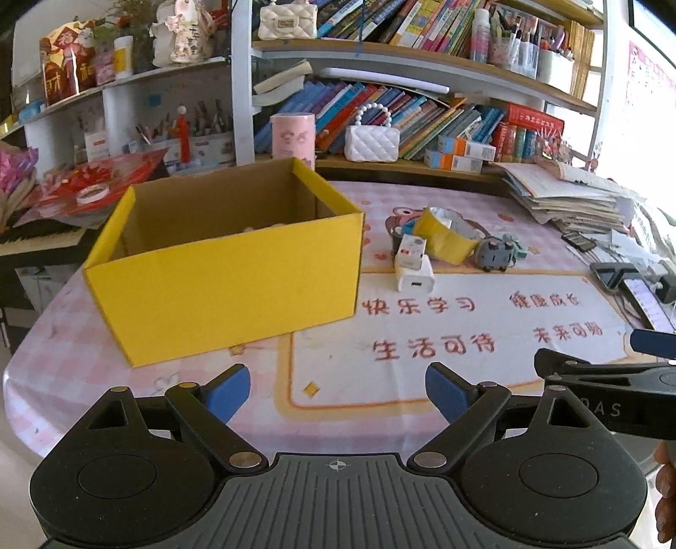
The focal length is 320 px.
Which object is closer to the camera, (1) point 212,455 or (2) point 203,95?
(1) point 212,455

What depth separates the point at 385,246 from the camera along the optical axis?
1.508ft

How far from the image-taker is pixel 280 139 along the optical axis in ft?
1.75

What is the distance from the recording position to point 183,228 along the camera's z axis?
15.74 inches

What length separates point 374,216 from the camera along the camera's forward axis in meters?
0.54

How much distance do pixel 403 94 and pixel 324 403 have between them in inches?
28.23

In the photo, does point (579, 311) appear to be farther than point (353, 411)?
Yes

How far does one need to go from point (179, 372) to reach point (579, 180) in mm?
800

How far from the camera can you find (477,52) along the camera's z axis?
542 mm

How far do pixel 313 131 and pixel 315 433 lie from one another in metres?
0.53

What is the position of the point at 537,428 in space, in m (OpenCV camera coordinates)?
(0.050, 0.035, 0.063)

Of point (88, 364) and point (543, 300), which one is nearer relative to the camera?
point (88, 364)

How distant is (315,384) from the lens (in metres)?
0.26

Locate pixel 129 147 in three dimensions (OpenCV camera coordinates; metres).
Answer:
(-0.617, -0.424, 0.704)

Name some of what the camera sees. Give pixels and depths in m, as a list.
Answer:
- grey toy car (495,255): 0.409 m
- white charger (415,278): 0.362 m
- open yellow cardboard box (224,270): 0.238 m
- yellow tape roll (445,236): 0.394 m

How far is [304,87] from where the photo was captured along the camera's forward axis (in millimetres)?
638

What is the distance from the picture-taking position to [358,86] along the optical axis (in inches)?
25.11

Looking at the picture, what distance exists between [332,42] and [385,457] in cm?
72.6
